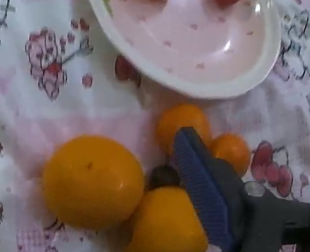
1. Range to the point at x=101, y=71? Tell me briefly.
21.9 cm, roughly.
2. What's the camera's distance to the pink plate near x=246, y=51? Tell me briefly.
27.3 cm.
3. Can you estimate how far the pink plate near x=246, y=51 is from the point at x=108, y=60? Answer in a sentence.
I get 13.8 cm.
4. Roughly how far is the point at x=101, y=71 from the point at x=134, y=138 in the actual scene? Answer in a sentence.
It comes to 5.7 cm.
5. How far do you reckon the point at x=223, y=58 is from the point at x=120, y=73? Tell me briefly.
Approximately 10.4 cm.
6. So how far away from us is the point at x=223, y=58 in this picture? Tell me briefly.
Estimated at 26.9 cm.
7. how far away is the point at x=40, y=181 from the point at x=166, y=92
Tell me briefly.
Around 11.9 cm.
